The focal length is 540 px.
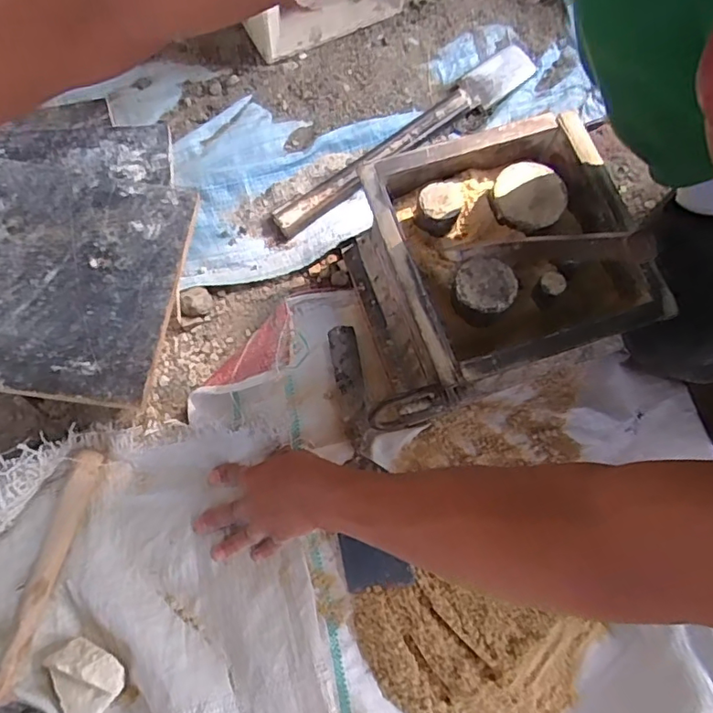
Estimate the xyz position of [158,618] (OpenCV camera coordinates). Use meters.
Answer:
(-0.186, 0.246, 0.506)

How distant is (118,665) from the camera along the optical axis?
1.577 ft

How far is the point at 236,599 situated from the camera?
20.37 inches

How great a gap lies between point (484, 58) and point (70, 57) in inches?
24.41

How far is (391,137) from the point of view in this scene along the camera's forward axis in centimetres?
67.0

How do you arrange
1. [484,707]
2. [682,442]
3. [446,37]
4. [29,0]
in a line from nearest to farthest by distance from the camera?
[29,0] → [484,707] → [682,442] → [446,37]

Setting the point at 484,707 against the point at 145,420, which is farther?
the point at 145,420

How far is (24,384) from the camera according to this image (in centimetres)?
49.7

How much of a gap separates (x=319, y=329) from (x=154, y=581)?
0.307 m

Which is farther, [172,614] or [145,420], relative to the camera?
[145,420]

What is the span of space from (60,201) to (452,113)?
47.2 cm

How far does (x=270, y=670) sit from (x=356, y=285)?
393mm

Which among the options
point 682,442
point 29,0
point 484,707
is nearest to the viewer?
point 29,0

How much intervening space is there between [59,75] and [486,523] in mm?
300

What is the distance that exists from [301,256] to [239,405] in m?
0.189

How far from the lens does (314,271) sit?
24.65 inches

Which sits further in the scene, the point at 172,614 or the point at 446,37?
the point at 446,37

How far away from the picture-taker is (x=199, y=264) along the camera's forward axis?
2.034ft

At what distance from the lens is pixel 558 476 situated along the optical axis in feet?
0.940

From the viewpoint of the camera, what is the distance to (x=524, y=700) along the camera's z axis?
49.6cm

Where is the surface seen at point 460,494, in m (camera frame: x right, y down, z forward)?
(0.060, 0.080, 0.313)

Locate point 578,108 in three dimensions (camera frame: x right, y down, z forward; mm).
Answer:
(293, -328, 713)

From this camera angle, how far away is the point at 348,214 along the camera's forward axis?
63.5 cm
